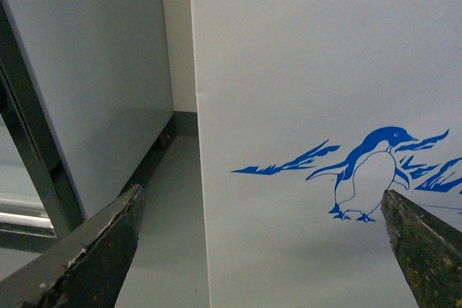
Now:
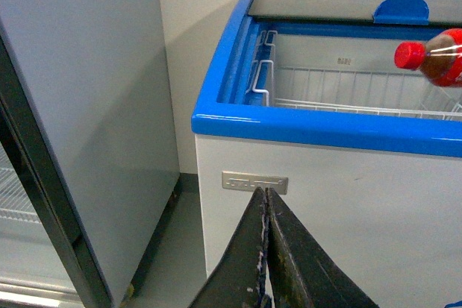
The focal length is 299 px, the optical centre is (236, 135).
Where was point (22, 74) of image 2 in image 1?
[30, 64]
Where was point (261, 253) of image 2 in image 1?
on the gripper
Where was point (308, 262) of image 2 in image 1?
on the gripper
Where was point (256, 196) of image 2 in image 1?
on the gripper
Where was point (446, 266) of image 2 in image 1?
hidden
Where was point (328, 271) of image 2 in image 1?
on the gripper
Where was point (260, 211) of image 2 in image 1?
on the gripper
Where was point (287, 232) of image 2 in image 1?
on the gripper
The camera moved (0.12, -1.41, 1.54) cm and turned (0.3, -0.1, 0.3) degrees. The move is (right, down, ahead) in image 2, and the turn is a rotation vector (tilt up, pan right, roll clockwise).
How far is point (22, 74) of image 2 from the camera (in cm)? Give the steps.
Same point in image 1: (30, 64)
Lens distortion: small
Corrected for the turn = (30, 64) rotated by (-0.3, 0.1, -0.3) degrees = (31, 67)
Disparity in x = 31 - 22 = 9 px, too small to triangulate
Depth ≈ 42.2 cm
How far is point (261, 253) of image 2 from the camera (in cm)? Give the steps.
Same point in image 1: it moves with the camera, so can't triangulate
Depth ≈ 6.9 cm
